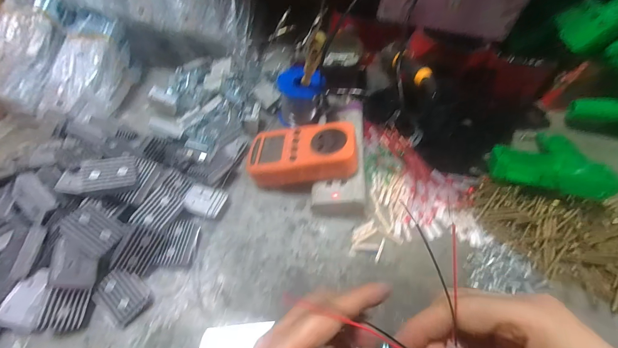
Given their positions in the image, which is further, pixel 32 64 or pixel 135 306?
pixel 32 64

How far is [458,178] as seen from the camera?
1.189 feet

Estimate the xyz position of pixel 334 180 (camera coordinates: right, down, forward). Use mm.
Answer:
(29, 8, 332)

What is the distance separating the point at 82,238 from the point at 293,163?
0.687ft

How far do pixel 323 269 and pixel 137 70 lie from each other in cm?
43.2

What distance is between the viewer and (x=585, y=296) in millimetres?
290

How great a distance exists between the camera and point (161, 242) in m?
0.289

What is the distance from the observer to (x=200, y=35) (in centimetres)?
41.3

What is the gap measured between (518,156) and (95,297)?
1.619 ft

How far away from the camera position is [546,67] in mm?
470

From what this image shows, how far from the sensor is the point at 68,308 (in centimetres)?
24.8

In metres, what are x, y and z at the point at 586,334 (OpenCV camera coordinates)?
(0.125, 0.072, 0.129)

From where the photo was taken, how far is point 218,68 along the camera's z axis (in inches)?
17.73

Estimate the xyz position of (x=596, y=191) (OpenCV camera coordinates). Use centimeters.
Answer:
(31.8, 1.9, 31.5)

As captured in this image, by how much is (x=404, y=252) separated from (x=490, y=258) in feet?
0.308

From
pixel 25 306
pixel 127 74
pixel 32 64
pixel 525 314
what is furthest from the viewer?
pixel 127 74

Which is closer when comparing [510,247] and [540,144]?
[510,247]

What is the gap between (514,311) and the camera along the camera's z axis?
0.142 metres

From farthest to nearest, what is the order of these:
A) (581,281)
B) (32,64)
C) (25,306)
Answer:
(32,64) → (581,281) → (25,306)

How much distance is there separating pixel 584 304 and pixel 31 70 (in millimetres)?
700

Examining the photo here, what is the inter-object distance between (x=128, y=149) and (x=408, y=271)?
337mm

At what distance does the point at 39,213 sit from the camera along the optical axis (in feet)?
0.921

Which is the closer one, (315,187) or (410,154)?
(315,187)
